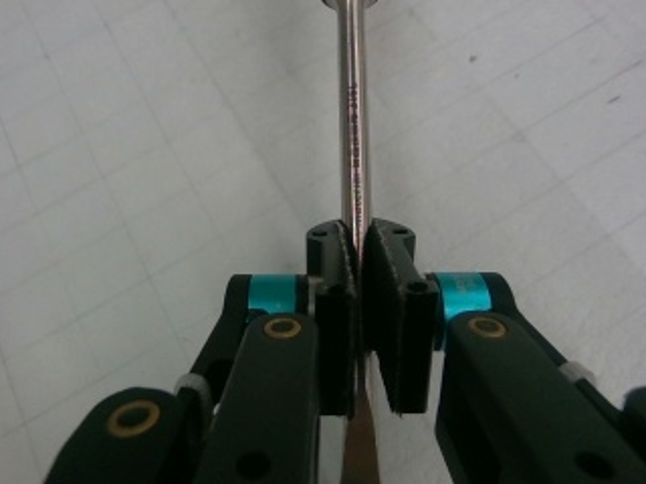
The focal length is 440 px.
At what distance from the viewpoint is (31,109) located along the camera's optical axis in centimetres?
15.0

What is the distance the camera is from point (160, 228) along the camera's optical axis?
0.133 metres

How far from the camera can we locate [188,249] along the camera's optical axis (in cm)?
13.1

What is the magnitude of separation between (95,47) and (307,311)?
0.138 meters

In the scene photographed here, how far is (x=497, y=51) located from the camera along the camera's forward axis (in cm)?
14.5

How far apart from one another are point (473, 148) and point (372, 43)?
5.0cm

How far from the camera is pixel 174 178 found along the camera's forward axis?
5.43 inches

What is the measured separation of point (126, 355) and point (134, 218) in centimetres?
4.2

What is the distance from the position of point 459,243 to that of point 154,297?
0.090 metres

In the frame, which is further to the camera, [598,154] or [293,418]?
[598,154]

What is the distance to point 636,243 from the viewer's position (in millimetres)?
124

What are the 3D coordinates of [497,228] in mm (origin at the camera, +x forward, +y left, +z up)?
(127, -50, 4)

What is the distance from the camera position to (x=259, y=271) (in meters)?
0.127

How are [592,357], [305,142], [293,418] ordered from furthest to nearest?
[305,142] → [592,357] → [293,418]

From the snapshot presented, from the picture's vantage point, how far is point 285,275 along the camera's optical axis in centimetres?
8.7

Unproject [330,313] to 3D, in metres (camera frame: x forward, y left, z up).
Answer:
(0.078, -0.001, -0.013)

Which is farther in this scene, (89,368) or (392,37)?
(392,37)
